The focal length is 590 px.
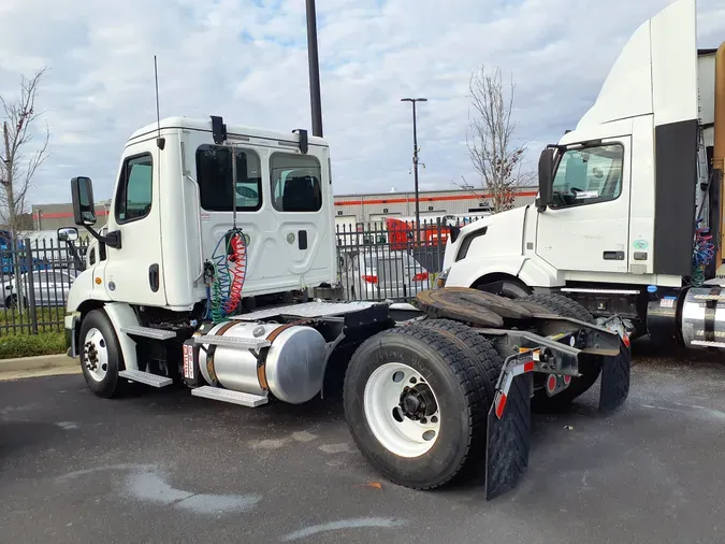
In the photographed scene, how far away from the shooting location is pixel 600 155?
6945 millimetres

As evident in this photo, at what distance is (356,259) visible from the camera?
1116cm

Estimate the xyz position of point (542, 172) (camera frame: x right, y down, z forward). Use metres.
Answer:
(2.19, -1.21, 7.10)

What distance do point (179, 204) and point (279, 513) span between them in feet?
9.48

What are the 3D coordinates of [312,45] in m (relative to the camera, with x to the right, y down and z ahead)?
(-0.77, -3.44, 8.91)

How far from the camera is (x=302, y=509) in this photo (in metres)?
3.73

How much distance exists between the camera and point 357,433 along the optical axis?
13.5ft

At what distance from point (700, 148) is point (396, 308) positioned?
4160 millimetres

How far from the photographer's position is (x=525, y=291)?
24.9 ft

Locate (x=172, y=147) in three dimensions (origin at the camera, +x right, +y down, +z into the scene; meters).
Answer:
(-1.71, -1.12, 5.27)

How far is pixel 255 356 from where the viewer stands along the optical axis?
4.81 meters

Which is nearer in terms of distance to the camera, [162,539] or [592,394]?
[162,539]

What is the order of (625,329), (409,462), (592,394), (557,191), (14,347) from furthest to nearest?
(14,347), (557,191), (592,394), (625,329), (409,462)

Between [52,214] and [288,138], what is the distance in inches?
1389

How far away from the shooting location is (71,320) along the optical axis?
6660 mm

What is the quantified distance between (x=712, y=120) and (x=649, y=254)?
6.32ft

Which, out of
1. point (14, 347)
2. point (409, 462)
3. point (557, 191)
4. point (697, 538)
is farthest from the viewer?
point (14, 347)

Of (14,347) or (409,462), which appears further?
(14,347)

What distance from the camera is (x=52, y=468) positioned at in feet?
15.0

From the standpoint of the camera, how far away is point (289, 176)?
6242 mm

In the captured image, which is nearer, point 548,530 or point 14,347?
point 548,530

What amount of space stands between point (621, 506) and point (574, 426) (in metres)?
1.50

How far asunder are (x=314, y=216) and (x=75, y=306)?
2.88 m
